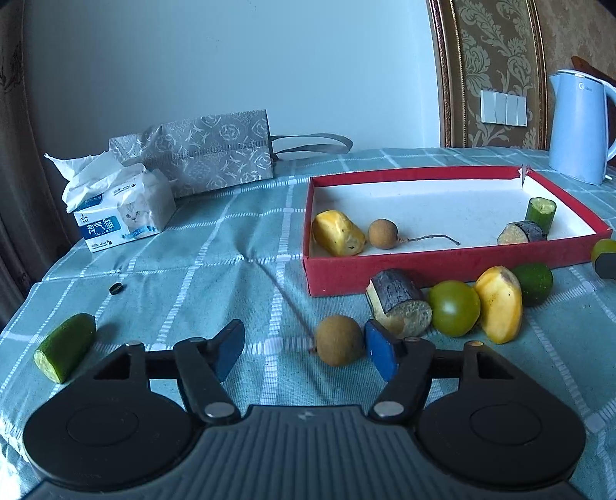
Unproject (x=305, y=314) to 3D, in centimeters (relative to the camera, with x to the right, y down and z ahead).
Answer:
(0.0, 4.0, 19.7)

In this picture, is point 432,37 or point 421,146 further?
point 421,146

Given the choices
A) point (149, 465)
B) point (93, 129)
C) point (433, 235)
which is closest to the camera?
point (149, 465)

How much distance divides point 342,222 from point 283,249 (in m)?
0.070

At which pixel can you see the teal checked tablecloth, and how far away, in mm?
(231, 269), 254 mm

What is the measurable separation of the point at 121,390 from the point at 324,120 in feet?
2.426

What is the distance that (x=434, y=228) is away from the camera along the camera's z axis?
0.873ft

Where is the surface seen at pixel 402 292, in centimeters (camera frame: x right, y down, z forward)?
(5.5, 2.0, 15.5)

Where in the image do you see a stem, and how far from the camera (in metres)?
[427,236], 0.253 metres

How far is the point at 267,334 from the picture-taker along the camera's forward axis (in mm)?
184

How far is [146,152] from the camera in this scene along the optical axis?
399 millimetres

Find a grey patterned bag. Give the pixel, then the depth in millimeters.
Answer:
[208,153], 436 millimeters

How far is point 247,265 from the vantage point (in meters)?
0.254

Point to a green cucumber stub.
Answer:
(535,283)

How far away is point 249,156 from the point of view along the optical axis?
44.5 cm

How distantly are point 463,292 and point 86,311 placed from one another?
0.323 metres

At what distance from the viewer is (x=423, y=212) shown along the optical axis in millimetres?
298

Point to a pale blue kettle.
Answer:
(578, 126)

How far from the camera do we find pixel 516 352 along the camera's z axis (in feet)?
0.444

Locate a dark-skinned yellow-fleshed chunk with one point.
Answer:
(399, 302)

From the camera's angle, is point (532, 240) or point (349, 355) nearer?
point (349, 355)

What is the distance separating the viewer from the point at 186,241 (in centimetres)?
32.0

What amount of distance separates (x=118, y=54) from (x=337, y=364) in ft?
3.023
